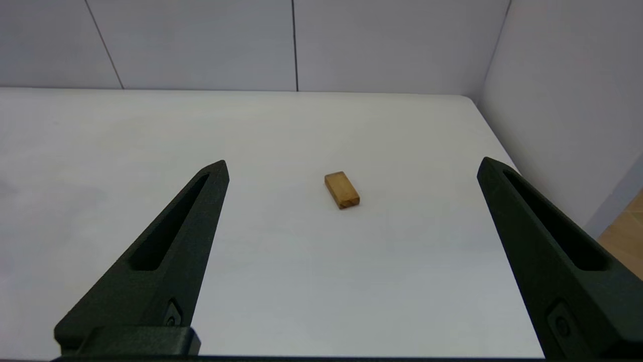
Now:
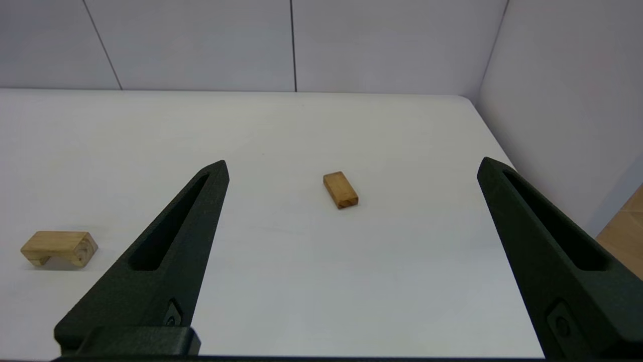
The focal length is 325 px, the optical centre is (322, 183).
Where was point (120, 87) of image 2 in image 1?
[122, 86]
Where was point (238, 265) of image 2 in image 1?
[239, 265]
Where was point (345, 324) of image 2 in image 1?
[346, 324]
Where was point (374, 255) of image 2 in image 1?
[375, 255]
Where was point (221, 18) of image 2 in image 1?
[222, 17]
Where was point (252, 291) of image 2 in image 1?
[253, 291]
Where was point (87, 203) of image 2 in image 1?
[88, 202]
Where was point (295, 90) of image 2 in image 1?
[297, 90]
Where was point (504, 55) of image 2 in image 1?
[506, 55]
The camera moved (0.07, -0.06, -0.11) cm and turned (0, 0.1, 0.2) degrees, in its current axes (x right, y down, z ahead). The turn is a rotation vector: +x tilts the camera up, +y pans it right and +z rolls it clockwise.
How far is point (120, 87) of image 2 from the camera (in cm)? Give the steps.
Same point in image 1: (122, 86)
Lens distortion: small
Corrected for the turn = (122, 86) rotated by (0, -0.1, -0.2) degrees = (121, 87)
Disparity in x = 121 - 120 = 1 px, too small to triangulate
Depth by eye ~ 74.6 cm
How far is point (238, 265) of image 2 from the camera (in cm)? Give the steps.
Same point in image 1: (239, 265)
Lens distortion: small
Corrected for the turn = (239, 265) rotated by (0, -0.1, -0.2) degrees = (239, 265)
Disparity in x = 239 - 238 = 1 px, too small to triangulate
Depth by eye ~ 36.8 cm
